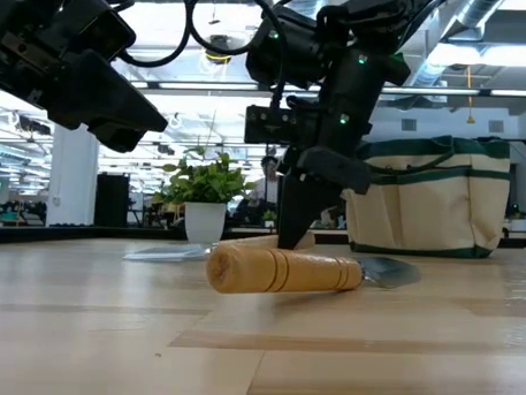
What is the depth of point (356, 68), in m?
0.350
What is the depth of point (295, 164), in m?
0.280
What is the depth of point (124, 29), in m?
0.354
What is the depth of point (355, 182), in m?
0.284
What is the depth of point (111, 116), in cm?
31.1
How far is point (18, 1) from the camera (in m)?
0.245
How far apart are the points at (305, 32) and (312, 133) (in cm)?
9.9
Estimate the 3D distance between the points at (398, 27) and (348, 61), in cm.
5.7
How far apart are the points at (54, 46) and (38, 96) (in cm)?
4.3
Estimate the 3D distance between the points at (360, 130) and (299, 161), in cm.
10.2
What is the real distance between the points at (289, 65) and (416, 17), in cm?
13.0
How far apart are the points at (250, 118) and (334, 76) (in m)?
0.092
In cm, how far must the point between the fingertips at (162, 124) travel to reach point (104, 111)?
4.7
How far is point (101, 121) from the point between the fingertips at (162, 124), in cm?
4.7
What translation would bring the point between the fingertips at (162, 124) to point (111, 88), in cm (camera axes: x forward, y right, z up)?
-0.9, -4.0, 2.9
